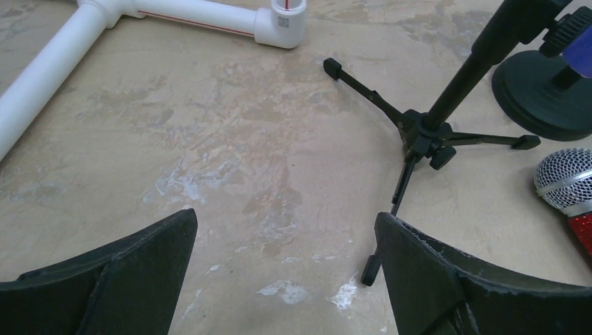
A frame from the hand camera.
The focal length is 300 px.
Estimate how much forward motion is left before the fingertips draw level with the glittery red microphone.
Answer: 7 cm along the approach axis.
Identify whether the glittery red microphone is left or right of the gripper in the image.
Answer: Pretty sure it's right.
